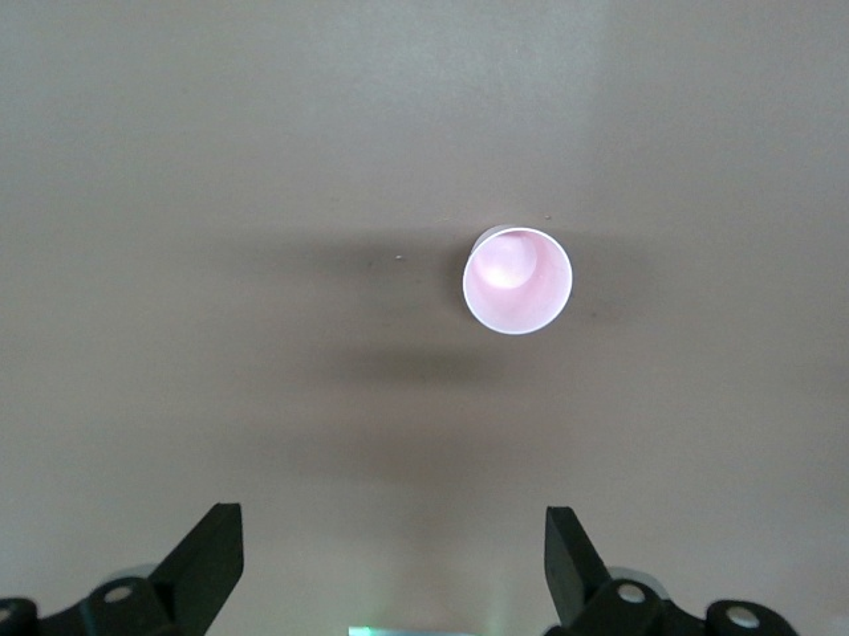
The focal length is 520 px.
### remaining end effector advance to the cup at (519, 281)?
Around 28.8 cm.

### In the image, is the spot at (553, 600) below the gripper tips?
Yes.

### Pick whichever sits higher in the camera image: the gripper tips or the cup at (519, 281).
The cup at (519, 281).

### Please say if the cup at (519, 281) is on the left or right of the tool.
Right.

